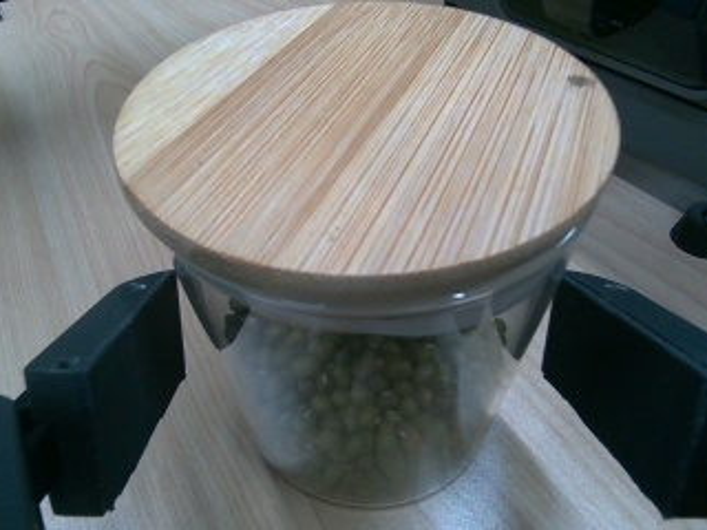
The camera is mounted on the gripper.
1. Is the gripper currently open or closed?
The gripper is open, with its two fingers spread widely apart.
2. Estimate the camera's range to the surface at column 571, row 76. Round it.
about 3 inches
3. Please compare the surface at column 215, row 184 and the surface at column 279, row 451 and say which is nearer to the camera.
the surface at column 215, row 184
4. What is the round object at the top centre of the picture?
A wooden lid
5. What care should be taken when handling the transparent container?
It should be held upright with a gentle, steady grip, as it may be breakable and its contents could spill.
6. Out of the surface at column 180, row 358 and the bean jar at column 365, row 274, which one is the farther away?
the surface at column 180, row 358
